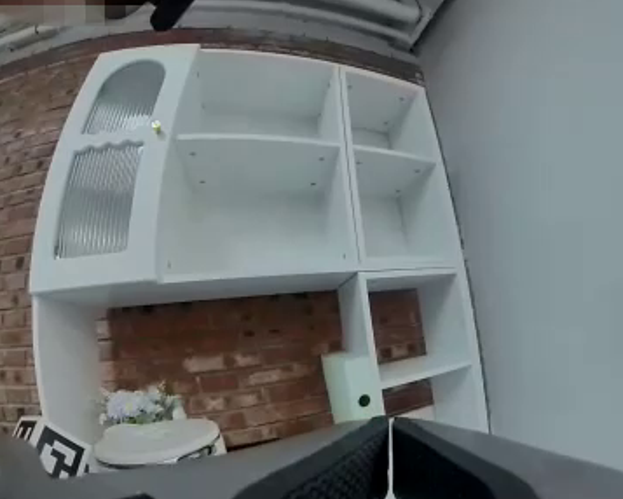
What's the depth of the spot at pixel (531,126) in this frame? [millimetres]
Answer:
about 681 mm
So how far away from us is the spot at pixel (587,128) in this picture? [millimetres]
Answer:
about 483 mm
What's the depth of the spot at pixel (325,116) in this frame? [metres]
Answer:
about 0.833 m
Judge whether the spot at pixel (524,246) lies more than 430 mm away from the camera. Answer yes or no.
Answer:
yes
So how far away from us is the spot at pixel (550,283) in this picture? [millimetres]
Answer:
about 600 mm
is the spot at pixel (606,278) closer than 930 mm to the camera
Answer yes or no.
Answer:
yes
